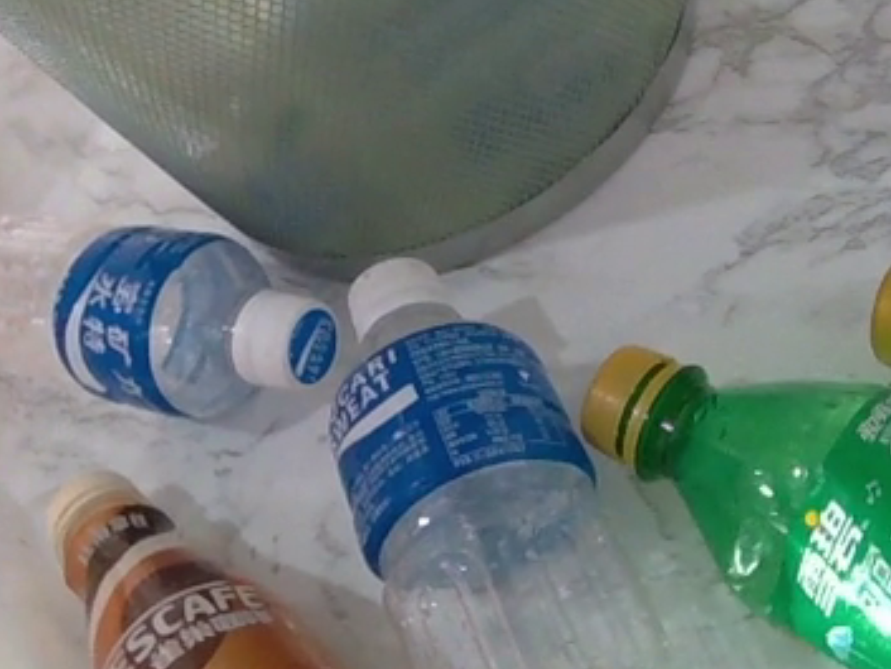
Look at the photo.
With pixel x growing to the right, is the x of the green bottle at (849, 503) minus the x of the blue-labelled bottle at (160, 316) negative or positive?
Positive.
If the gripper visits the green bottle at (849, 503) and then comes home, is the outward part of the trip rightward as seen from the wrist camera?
Yes.
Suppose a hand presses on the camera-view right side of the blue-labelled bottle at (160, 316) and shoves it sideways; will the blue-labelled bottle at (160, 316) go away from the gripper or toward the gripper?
Away from the gripper.
